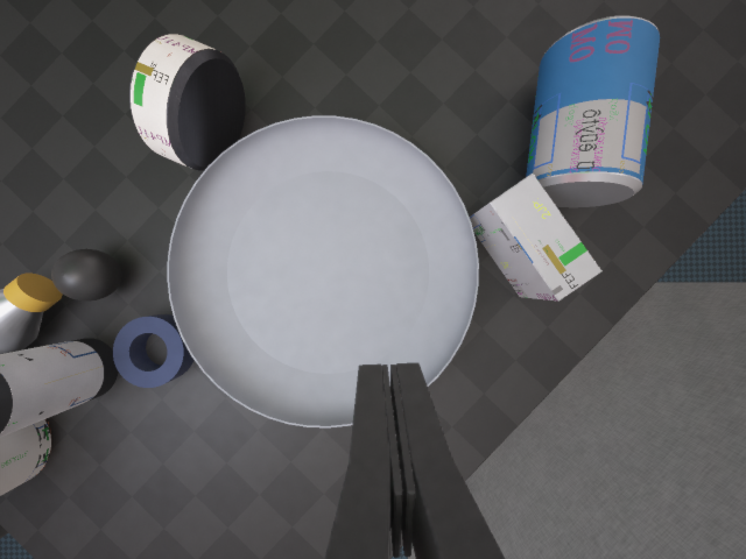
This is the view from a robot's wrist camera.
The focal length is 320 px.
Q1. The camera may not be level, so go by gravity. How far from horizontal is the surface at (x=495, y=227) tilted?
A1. 90°

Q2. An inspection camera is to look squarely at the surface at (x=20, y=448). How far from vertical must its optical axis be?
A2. 90°

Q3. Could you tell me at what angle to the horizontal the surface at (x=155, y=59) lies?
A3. 9°

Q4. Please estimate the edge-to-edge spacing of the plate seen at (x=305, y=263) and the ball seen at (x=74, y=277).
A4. 5.2 cm

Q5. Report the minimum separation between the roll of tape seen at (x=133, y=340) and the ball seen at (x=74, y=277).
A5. 2.9 cm

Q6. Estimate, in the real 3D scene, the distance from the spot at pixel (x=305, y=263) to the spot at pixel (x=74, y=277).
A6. 17.3 cm

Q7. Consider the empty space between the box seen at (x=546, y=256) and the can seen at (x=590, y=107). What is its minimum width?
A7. 0.6 cm

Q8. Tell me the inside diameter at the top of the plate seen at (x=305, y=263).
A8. 24.0 cm

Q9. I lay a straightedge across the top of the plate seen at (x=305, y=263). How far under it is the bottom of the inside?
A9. 2.8 cm

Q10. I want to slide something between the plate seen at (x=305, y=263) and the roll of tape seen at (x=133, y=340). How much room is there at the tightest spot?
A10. 1.2 cm

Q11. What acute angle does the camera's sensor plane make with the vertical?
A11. 89°

